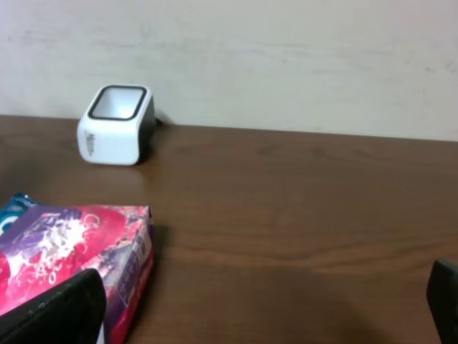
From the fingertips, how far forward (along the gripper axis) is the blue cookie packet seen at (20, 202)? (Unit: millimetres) around 223mm
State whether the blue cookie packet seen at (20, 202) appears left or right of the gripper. left
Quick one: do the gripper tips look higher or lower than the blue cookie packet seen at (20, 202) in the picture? lower
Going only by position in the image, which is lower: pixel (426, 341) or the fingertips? pixel (426, 341)
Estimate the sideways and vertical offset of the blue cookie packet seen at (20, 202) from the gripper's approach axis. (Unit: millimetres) left 254mm and down 93mm
